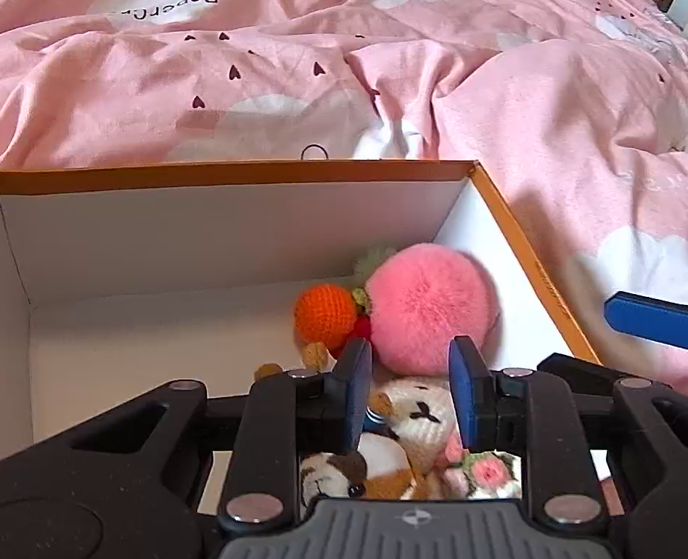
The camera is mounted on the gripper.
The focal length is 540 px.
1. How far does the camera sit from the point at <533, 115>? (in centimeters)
roughly 39.9 cm
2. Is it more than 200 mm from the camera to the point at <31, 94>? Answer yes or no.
yes
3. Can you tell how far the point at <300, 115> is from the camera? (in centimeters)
roughly 43.1 cm
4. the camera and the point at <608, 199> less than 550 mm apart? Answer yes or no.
yes
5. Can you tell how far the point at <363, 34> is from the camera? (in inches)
roughly 23.8 in
